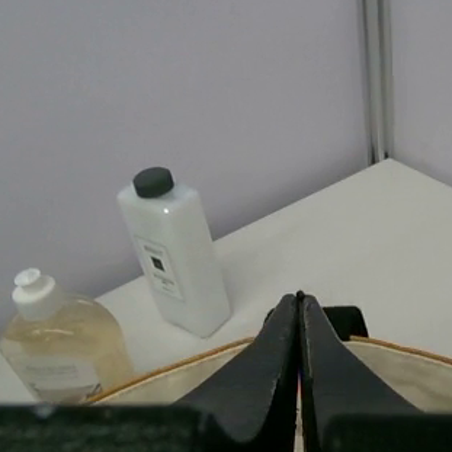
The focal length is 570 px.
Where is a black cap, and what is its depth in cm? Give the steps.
Location: (154, 183)
Edges: (132, 182), (173, 182)
Size in pixels = 173 - 132 = 41 px
Physical size ~ 3.8 cm
Depth = focal length * physical size / size in pixels = 570 * 3.8 / 41 = 52.8 cm
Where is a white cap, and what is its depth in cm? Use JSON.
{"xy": [34, 294], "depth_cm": 40.3}
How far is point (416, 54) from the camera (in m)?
0.747
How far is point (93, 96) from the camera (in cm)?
60.2
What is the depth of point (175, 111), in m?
0.665
